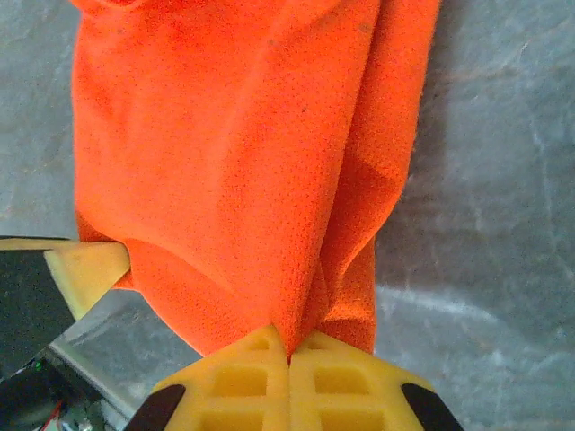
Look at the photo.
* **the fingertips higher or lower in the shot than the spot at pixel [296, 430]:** Higher
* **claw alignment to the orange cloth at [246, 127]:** Left by 0.015 meters, up by 0.048 meters
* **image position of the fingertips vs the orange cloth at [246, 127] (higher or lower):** Lower
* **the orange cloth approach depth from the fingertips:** 0.045 meters
